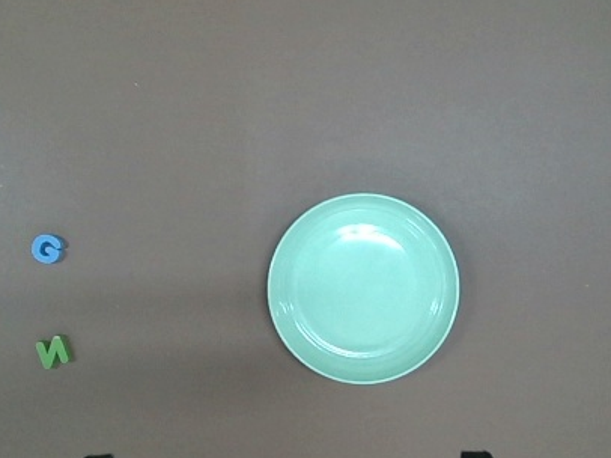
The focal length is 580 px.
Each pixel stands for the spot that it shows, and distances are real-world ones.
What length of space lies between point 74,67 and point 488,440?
0.599m

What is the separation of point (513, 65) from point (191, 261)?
15.70 inches

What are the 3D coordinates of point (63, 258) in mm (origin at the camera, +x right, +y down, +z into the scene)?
(-262, 32, 639)

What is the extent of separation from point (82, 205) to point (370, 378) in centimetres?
36.0

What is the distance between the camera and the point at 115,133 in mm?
634

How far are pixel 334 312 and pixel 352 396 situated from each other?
0.310ft

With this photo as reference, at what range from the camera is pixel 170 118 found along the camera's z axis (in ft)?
2.069

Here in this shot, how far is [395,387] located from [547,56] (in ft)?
1.264

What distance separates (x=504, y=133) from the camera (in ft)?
1.999

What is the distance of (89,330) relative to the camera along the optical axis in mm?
639

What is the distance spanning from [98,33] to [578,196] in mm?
538

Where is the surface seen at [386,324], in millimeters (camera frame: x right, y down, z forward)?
(86, 102, 616)

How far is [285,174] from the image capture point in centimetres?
62.5

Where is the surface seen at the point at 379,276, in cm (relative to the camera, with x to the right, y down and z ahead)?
(7.9, 5.1, 61.7)

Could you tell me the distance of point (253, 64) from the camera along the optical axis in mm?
625

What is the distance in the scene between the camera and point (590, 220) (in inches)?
23.76

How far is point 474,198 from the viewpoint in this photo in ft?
2.009

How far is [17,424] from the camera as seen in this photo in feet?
2.115
